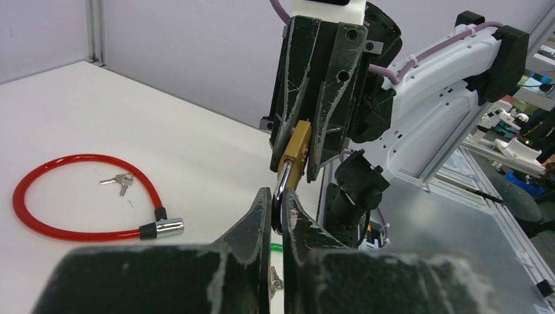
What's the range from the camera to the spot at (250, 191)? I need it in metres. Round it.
0.56 metres or so.
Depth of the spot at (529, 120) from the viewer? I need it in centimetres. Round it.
Depth: 113 centimetres.
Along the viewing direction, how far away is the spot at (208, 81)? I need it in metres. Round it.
About 0.81 metres.
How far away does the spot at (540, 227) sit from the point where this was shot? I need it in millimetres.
Approximately 1164 millimetres.
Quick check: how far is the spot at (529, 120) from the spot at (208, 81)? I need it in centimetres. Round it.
Close to 126 centimetres.
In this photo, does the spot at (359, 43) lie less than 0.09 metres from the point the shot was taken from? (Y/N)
N.
